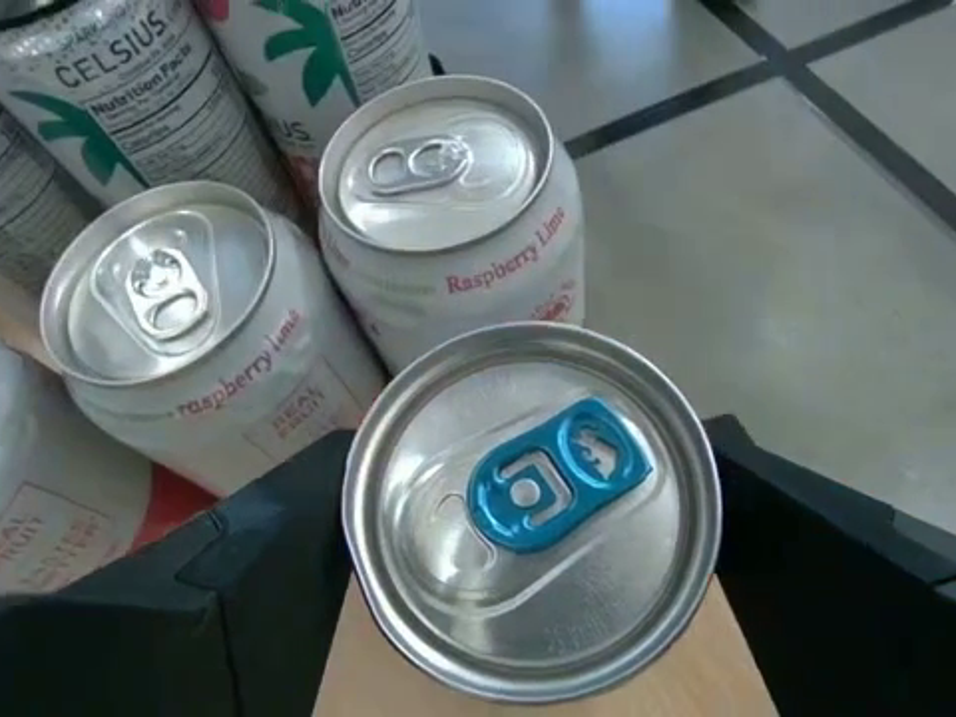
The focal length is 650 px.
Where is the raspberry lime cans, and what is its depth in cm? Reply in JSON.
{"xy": [443, 200], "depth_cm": 14.6}
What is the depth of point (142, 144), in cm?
17.2
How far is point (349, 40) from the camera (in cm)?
17.6
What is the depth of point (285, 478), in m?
0.09
